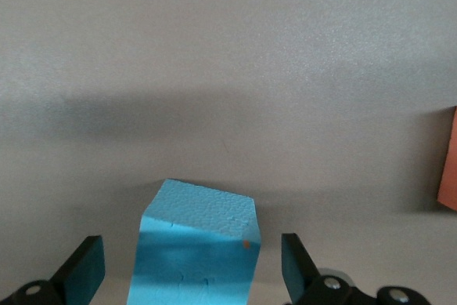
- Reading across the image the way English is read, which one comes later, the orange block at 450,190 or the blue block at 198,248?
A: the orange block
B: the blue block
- A
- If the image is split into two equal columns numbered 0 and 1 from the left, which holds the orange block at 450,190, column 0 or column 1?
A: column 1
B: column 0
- A
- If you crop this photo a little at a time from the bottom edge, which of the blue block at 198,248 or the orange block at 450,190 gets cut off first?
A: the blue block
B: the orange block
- A
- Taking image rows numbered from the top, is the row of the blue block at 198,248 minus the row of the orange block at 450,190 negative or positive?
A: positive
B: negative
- A
